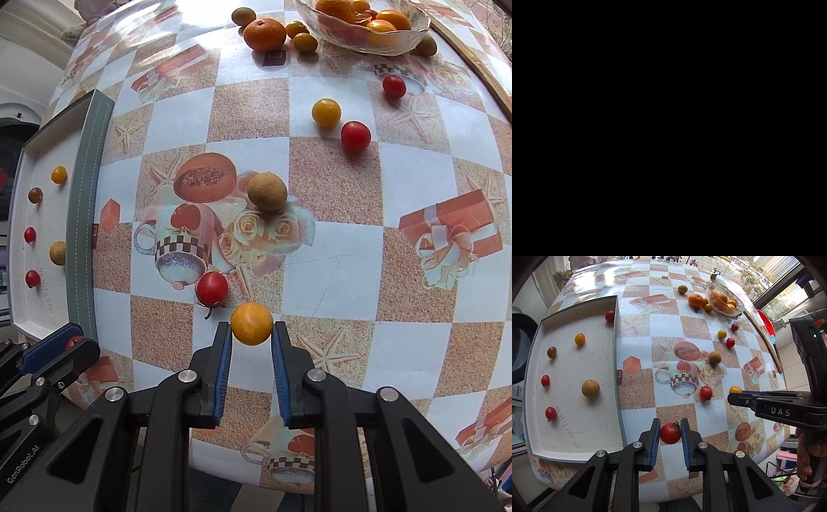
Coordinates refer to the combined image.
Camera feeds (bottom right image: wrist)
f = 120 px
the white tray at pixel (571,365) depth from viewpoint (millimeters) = 157
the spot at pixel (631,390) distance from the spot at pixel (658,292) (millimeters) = 259
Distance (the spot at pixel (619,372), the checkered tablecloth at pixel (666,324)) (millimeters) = 131
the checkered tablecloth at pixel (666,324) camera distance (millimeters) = 219
